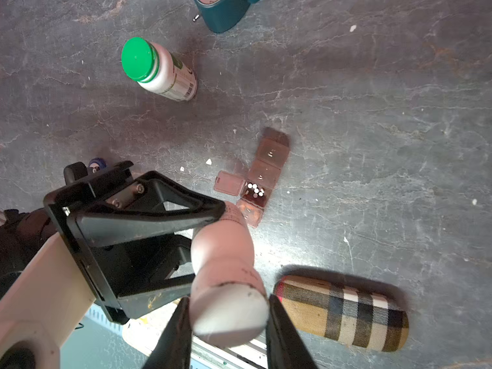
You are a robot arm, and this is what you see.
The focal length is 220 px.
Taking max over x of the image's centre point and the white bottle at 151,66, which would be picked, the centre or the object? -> the centre
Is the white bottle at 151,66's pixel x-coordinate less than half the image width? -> yes
